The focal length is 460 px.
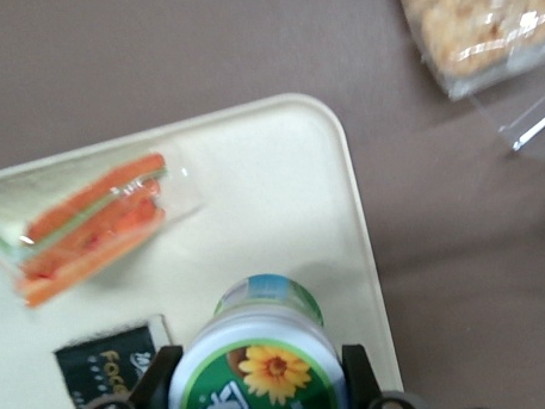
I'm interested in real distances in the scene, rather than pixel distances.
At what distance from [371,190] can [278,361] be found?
190 millimetres

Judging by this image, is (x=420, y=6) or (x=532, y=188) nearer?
(x=420, y=6)

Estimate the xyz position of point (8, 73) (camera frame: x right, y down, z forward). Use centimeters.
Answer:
(-18.3, -9.1, 32.6)

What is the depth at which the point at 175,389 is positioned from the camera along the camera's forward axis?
0.130 m

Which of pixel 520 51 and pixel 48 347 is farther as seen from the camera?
pixel 48 347

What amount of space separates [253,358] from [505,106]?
23.7cm

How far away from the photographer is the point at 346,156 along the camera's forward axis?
0.294 m

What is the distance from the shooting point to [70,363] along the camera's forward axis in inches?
12.36

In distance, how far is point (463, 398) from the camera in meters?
0.308

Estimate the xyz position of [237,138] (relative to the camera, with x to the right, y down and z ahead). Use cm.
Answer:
(-2.3, -4.3, 30.6)

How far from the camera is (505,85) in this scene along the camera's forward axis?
0.910ft

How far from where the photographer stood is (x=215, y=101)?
0.307 meters

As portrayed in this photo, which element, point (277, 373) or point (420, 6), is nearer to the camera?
point (277, 373)

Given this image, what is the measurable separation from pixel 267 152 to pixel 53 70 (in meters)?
0.159

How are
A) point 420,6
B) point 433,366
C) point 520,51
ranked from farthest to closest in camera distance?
1. point 433,366
2. point 420,6
3. point 520,51

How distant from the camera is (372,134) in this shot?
0.967 feet

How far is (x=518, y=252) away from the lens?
29.1cm

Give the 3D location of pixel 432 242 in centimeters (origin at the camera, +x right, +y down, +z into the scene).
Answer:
(10.5, 2.5, 29.8)

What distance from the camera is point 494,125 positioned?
0.926ft

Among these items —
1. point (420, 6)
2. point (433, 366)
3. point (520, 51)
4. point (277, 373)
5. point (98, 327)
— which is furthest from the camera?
point (98, 327)

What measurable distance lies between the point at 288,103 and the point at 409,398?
0.731ft

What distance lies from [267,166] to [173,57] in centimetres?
9.5

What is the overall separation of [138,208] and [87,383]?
126mm
